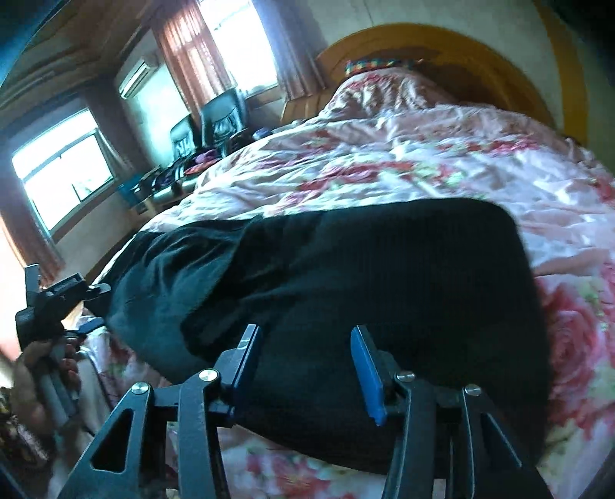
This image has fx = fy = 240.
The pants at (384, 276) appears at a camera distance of 5.8 inches.
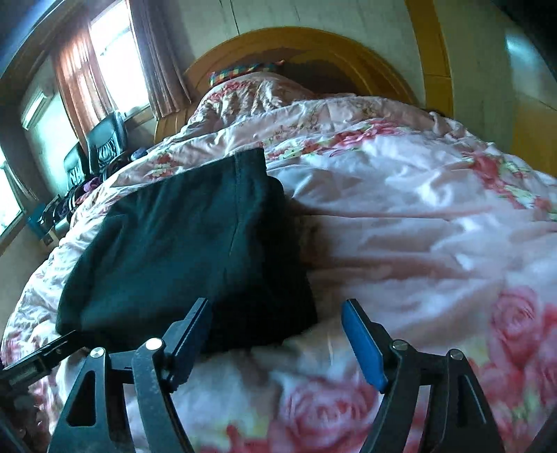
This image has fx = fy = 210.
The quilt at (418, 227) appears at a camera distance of 6.6 inches.
